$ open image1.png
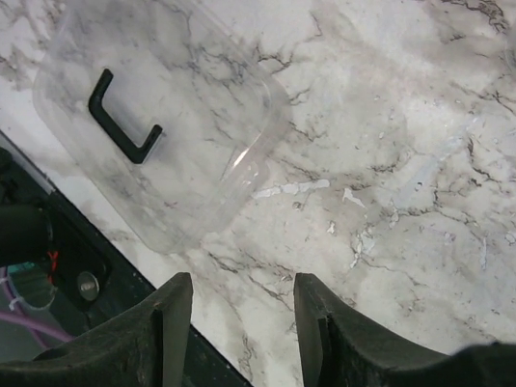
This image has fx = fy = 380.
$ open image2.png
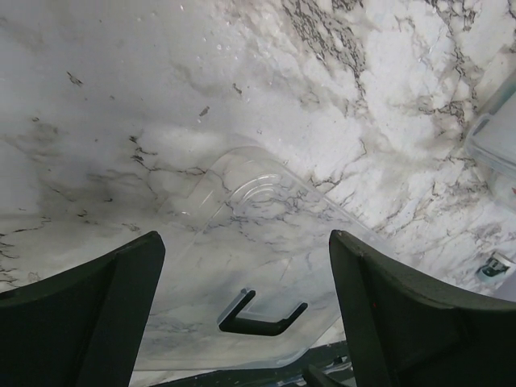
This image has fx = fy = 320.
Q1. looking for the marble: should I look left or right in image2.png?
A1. Left

